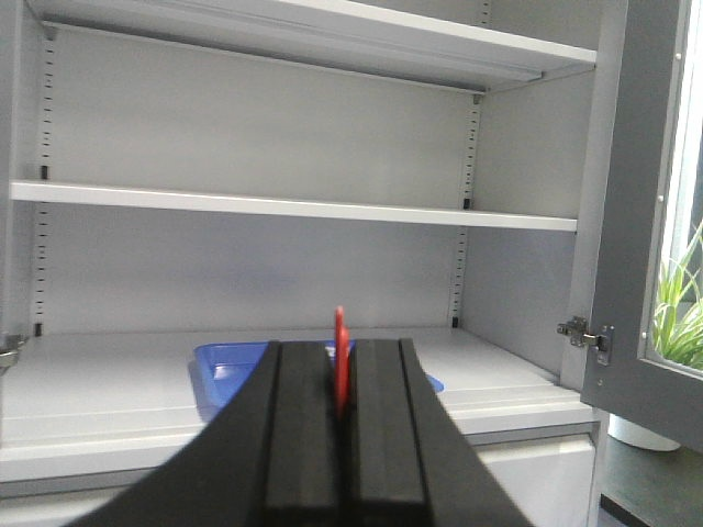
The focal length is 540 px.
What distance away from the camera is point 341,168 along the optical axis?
1.10m

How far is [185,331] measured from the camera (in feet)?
3.38

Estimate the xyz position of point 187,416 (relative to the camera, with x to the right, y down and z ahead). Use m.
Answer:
(-0.187, 0.221, 0.675)

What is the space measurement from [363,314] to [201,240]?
1.230ft

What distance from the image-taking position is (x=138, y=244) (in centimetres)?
98.7

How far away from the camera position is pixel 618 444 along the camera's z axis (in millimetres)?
1048

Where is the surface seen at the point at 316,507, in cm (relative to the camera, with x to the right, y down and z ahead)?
(-0.3, 3.4, 6.9)

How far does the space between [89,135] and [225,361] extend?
458 millimetres

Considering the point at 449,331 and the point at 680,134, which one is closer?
the point at 680,134

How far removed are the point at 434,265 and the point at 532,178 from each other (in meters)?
0.30

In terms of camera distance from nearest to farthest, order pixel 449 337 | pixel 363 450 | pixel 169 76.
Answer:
pixel 363 450 < pixel 169 76 < pixel 449 337

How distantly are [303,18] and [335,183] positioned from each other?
398mm

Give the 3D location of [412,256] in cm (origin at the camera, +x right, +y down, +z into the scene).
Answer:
(16.4, 3.7, 118.5)

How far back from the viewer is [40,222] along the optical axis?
922mm

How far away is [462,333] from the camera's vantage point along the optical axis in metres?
1.19

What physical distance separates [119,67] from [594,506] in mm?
1068

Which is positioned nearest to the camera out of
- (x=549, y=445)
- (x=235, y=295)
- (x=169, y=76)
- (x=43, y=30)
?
(x=549, y=445)

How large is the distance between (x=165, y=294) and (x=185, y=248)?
9.3cm

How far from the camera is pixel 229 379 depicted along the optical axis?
80.3cm

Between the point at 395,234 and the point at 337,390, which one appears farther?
the point at 395,234

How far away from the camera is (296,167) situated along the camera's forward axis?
1070 millimetres

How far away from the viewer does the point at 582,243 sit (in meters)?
0.86

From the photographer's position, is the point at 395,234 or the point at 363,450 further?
the point at 395,234
